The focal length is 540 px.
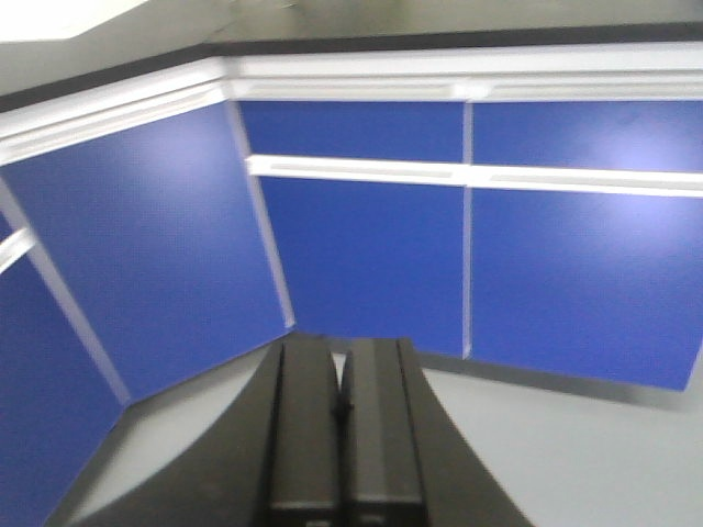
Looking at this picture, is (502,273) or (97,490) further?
(97,490)

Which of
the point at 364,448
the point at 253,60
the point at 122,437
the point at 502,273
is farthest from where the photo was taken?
the point at 122,437

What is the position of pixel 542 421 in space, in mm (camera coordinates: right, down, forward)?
(397, 360, 1079)

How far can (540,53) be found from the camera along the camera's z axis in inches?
27.59

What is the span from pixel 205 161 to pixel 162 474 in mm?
915

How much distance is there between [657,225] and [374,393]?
2.823ft

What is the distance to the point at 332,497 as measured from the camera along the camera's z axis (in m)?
0.073

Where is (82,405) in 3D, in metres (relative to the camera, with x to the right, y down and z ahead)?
(-0.488, 0.314, 1.025)

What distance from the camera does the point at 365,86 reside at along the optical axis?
0.824 m

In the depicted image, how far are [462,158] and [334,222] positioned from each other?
0.277 metres

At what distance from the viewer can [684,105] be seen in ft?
2.324

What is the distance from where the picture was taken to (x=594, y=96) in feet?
2.407

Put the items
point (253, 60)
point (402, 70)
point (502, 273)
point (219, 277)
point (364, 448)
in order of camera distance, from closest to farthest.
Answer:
point (364, 448)
point (402, 70)
point (253, 60)
point (502, 273)
point (219, 277)

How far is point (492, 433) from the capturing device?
1.073m

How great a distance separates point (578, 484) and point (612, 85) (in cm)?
69.2

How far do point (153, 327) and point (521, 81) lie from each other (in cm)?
80.0

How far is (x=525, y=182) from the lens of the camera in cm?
84.7

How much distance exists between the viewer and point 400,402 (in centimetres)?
9.3

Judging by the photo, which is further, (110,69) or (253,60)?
(253,60)

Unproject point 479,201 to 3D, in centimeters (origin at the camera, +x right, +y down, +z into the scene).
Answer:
(22.7, -6.2, 88.9)

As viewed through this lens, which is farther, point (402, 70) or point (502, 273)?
point (502, 273)

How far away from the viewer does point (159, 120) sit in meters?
0.874

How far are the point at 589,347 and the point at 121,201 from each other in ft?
2.874
